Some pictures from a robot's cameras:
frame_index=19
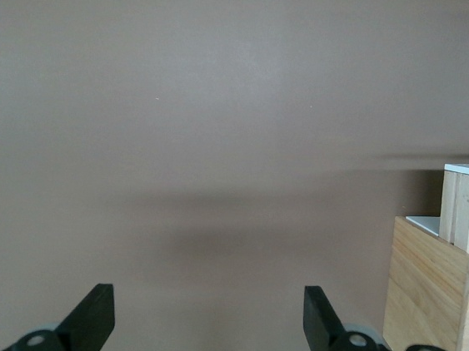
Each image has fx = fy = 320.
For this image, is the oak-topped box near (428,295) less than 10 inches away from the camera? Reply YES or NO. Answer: NO
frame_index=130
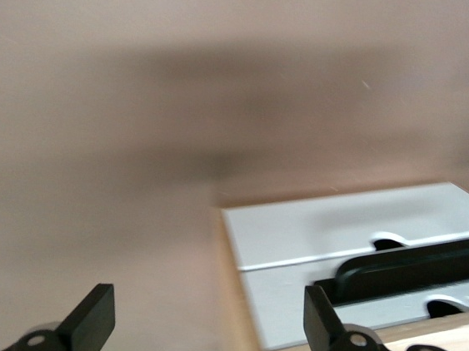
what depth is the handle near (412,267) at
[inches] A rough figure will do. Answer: Judging by eye, the handle near (412,267) is 12 inches from the camera.
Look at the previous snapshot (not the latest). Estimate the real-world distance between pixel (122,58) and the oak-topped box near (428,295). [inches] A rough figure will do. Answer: A string stretched from pixel (122,58) to the oak-topped box near (428,295) would measure 26 inches.
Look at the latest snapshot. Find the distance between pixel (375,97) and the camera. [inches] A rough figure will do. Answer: In camera coordinates, pixel (375,97) has a depth of 15 inches.
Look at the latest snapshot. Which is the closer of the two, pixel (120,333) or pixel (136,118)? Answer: Pixel (120,333) and pixel (136,118) differ in depth, and the closer of them is pixel (136,118).
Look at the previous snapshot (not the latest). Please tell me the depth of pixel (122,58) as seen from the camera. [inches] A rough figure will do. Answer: Judging by eye, pixel (122,58) is 22 inches from the camera.
